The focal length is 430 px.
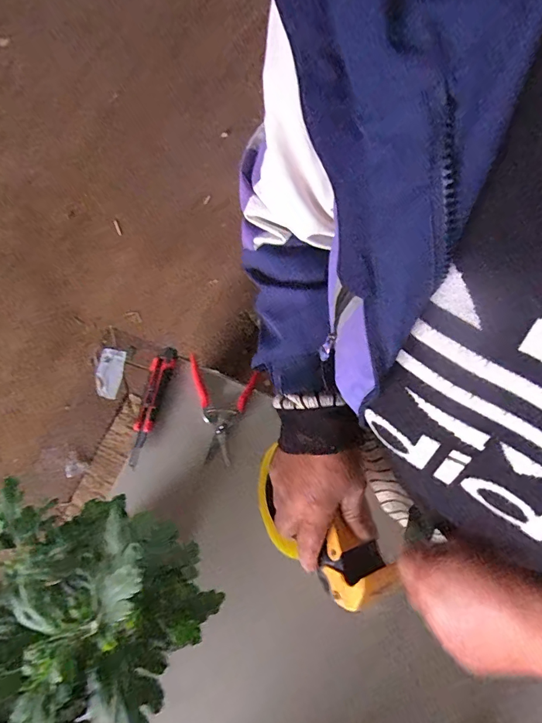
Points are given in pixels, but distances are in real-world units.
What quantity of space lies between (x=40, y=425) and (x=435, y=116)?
1623 mm

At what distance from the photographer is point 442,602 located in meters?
0.298

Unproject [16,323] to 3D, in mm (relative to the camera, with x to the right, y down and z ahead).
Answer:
(-852, -126, 1436)

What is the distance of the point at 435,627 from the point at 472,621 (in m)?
0.034

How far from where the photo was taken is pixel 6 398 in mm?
1458

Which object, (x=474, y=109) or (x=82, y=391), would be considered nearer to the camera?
(x=474, y=109)

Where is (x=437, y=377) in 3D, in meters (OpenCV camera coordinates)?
(0.086, 0.008, 0.222)

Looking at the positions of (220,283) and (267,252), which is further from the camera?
(220,283)

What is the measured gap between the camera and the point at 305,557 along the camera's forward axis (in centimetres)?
40.5

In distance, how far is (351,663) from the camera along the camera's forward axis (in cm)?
63.9

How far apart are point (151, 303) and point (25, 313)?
40.9 cm

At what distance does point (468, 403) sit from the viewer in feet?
0.714

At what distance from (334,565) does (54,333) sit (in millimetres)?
1368

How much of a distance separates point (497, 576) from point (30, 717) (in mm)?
323

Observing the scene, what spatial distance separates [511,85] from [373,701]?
2.496 ft

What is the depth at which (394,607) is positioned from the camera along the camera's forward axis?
0.650 m

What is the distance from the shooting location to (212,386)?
69.2 cm

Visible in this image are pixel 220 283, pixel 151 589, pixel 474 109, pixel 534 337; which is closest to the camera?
pixel 474 109

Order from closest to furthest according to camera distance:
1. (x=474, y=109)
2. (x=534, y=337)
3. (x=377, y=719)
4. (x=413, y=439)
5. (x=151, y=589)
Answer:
(x=474, y=109)
(x=534, y=337)
(x=413, y=439)
(x=151, y=589)
(x=377, y=719)

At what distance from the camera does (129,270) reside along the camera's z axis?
149.2 centimetres

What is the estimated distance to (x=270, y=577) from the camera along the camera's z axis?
66.0 cm

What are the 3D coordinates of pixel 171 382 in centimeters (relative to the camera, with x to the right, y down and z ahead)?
(-16.2, 3.5, 69.6)

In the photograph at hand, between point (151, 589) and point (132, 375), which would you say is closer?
point (151, 589)
